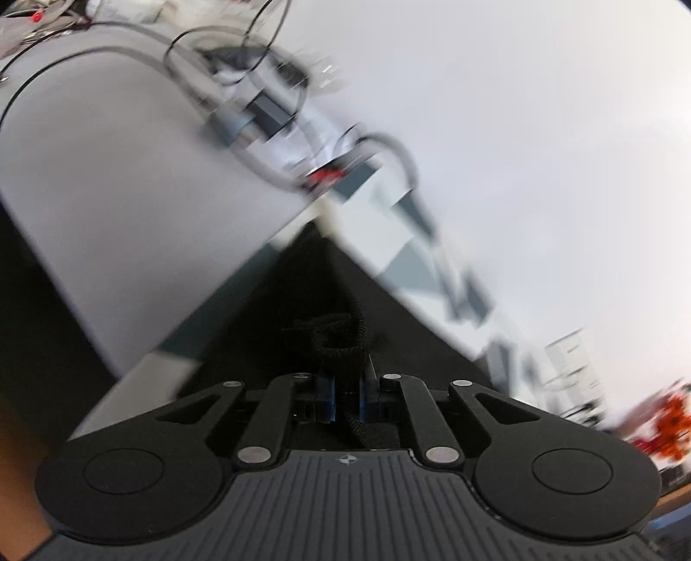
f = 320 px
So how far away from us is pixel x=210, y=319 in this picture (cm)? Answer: 19.8 centimeters
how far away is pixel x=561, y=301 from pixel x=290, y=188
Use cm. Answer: 58.9 centimeters
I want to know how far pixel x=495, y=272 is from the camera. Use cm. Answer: 60.2 centimeters
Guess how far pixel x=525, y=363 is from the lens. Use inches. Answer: 25.7 inches
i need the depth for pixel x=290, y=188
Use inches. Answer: 12.6 inches
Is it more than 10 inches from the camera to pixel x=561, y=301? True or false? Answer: True
